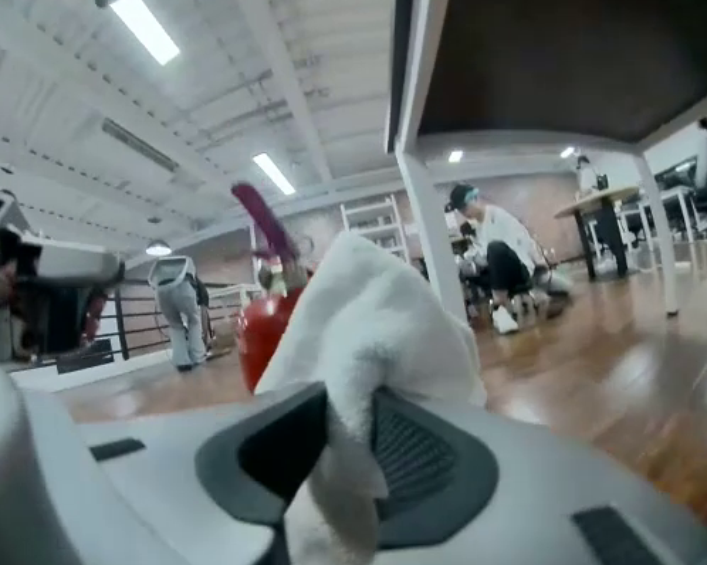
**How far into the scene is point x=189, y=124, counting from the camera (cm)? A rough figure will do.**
About 204 cm.

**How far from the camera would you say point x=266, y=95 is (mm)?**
The camera is 2041 mm from point x=266, y=95.

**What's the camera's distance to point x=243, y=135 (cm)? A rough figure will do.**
Depth: 260 cm.

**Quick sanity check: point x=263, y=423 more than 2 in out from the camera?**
Yes.

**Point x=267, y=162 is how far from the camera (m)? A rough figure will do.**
Estimated at 2.62 m.

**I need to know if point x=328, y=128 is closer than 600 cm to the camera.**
Yes.

